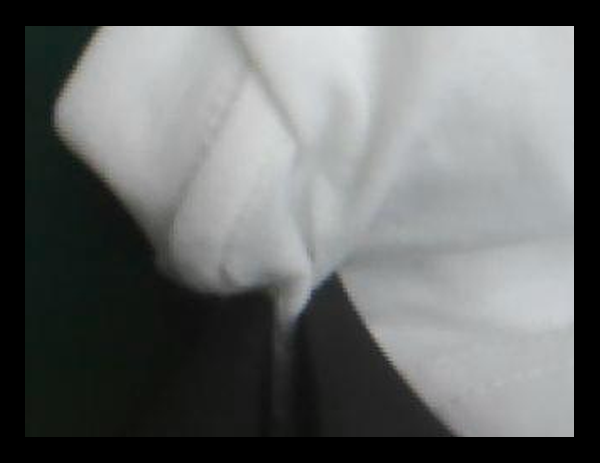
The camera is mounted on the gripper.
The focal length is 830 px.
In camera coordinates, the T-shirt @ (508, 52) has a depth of 11.5 centimetres.
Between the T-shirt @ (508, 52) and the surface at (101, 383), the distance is 7.4 centimetres.
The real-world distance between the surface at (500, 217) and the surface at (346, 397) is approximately 4.6 centimetres.
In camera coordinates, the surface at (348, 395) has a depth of 8.7 centimetres.
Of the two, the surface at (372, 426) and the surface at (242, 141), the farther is the surface at (242, 141).
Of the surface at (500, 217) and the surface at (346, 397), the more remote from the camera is the surface at (500, 217).
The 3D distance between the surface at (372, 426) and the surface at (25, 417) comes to 6.2 centimetres.
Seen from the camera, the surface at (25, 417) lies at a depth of 12.3 centimetres.
